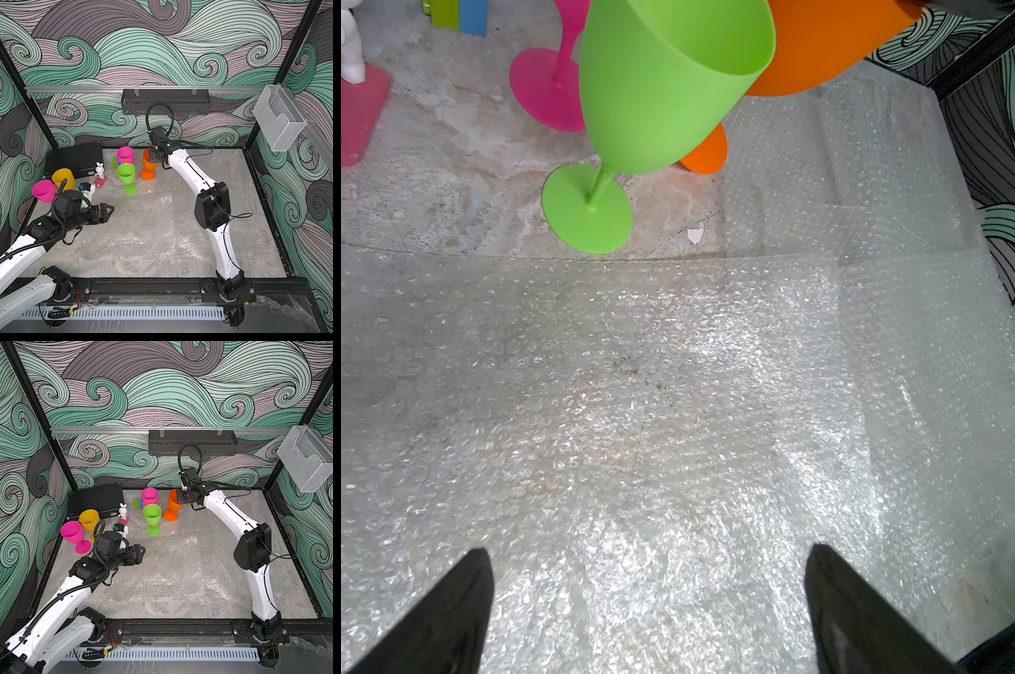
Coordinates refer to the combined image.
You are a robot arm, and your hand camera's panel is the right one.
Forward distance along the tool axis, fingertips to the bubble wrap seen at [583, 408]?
That'd be 15.1cm.
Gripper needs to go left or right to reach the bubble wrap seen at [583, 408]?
I'd say left.
